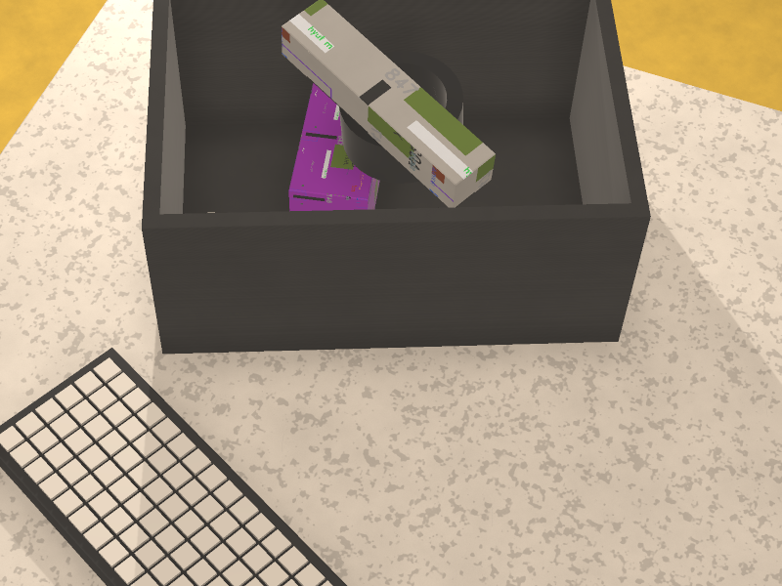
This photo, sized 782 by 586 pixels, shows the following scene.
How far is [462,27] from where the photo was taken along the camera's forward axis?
53.63 inches

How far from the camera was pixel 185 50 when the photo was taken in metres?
1.368

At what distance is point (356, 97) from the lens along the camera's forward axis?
1.256 m

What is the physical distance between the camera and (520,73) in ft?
4.636

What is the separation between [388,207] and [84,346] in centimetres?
29.3

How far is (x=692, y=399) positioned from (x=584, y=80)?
0.298 meters

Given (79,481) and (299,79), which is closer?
(79,481)

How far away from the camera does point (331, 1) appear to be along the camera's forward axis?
1329mm

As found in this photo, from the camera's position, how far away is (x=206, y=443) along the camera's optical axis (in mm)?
1244

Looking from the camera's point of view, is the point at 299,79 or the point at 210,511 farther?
the point at 299,79

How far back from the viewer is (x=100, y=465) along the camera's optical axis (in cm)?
122.9

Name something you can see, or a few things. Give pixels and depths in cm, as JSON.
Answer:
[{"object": "box", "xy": [387, 104], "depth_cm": 124.9}]

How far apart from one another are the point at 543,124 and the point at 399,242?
0.317 metres

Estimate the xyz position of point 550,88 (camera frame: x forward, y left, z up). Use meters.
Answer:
(1.431, -0.145, 0.185)

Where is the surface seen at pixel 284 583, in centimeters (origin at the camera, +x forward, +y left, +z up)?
(117.6, 7.9, -21.6)

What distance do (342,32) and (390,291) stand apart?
0.215 meters

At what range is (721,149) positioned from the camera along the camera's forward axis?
145.2 centimetres
